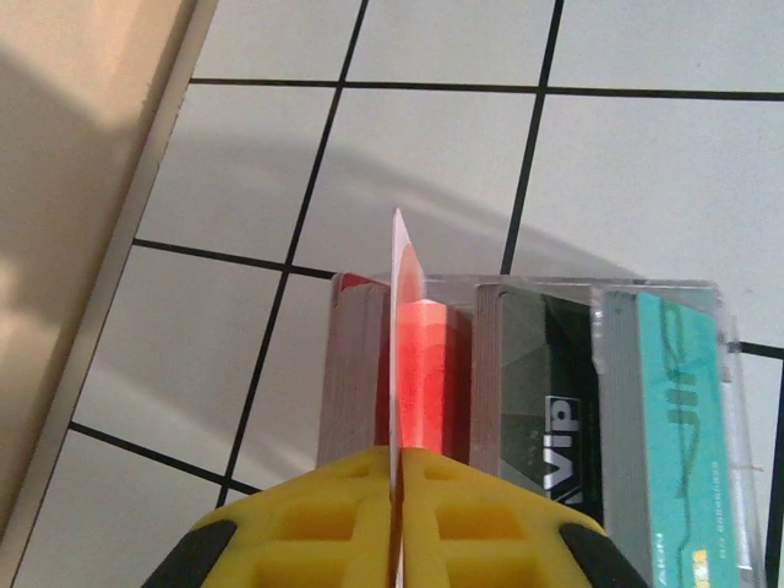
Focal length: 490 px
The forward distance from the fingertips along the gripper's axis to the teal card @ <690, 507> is 15 mm.
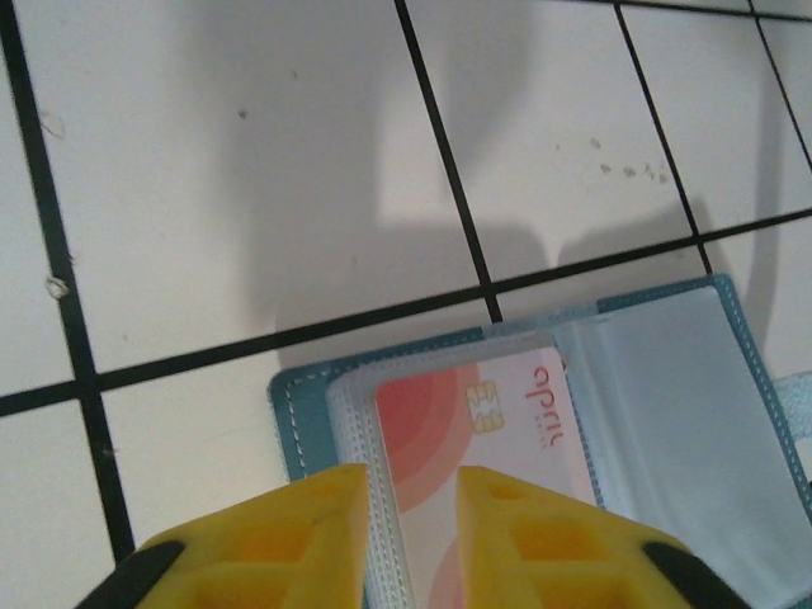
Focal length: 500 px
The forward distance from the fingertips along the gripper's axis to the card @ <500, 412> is 29 mm.
